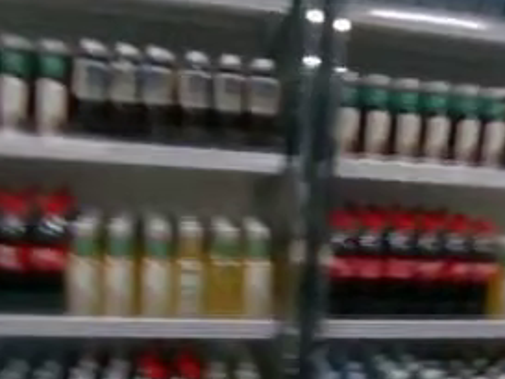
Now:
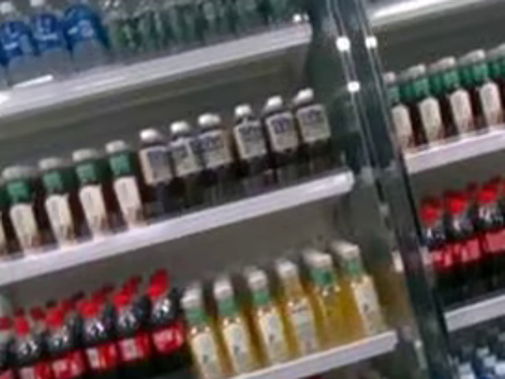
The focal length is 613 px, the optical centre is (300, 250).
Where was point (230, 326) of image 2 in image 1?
[116, 266]
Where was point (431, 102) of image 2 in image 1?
[383, 115]
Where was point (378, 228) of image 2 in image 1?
[293, 218]
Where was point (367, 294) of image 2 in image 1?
[262, 279]
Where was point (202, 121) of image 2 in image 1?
[152, 52]
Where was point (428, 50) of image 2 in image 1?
[394, 64]
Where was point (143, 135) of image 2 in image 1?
[85, 44]
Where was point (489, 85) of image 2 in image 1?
[440, 119]
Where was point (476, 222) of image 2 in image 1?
[386, 244]
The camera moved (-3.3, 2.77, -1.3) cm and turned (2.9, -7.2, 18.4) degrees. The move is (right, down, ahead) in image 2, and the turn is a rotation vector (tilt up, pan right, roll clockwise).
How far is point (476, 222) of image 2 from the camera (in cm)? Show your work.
Same point in image 1: (386, 244)
Lens distortion: small
Corrected for the turn = (386, 244) rotated by (-2.9, 7.2, -18.4) degrees = (463, 235)
Disparity in x = 463 - 476 = -13 px
Pixels from centre = 463 - 300 = 163 px
Depth = (focal length * move right - pixels from centre * move ahead) / disparity = (613 * (-3.3) - 163 * (-1.3)) / (-13) = (-2022.9 - (-211.9)) / (-13) = -1811 / (-13) = 139.3 cm
